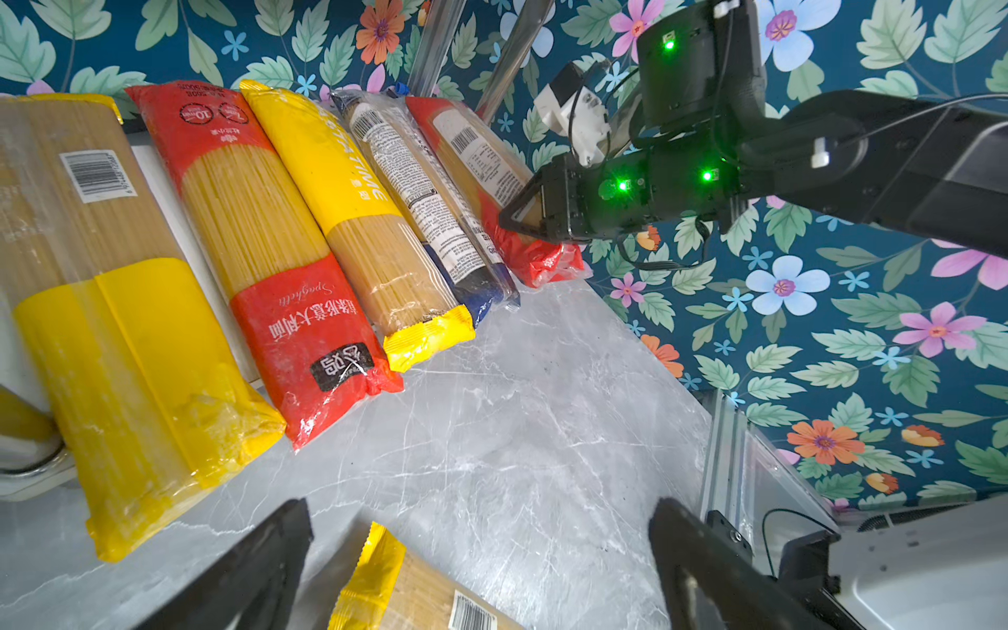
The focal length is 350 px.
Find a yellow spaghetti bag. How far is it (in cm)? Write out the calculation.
Position in the image: (415, 311)
Opposite edges: (296, 93), (436, 351)
Apparent size = sqrt((436 - 296)^2 + (351 - 93)^2) = 294 px
Physical size: about 25.1 cm
Depth = focal length * physical size / apparent size = 350 * 25.1 / 294 = 29.9 cm
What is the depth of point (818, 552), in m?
0.318
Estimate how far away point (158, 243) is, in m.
0.211
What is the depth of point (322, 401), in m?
0.221
